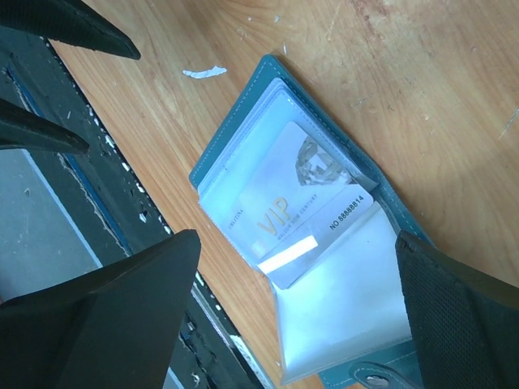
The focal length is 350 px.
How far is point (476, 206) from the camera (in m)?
0.15
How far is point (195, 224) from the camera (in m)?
0.25
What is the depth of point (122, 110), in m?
0.24
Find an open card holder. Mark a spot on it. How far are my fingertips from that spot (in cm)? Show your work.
Where the fingertips would meet: pixel (293, 238), depth: about 14.9 cm
Open card holder: pixel (348, 308), depth: about 17.2 cm
Forward = object depth - fingertip depth = 17.2 - 14.9 = 2.3 cm
Right of the fingertips: about 2.6 cm
Down from the fingertips: about 3.8 cm
Straight-line distance = sqrt(forward^2 + right^2 + down^2) = sqrt(2.3^2 + 2.6^2 + 3.8^2) = 5.1 cm
